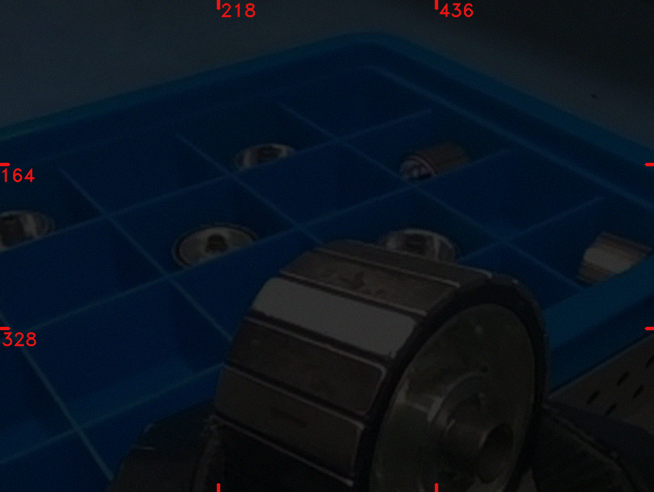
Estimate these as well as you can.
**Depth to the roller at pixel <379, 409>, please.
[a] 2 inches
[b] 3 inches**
b

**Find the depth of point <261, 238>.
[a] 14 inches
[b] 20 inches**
a

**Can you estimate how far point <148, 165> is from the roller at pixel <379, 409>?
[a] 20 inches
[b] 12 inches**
b

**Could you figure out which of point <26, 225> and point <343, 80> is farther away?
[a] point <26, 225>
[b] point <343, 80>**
b

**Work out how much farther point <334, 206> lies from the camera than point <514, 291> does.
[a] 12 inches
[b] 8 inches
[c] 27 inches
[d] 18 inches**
a

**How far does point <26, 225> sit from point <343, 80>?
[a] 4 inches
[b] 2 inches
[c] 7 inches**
c

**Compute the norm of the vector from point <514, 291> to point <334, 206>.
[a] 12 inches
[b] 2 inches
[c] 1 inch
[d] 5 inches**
a

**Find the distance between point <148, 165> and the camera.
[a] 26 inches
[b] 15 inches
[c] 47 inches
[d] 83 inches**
b

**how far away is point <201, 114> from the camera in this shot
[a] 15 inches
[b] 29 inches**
a

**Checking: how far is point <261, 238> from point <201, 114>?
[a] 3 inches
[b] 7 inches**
a

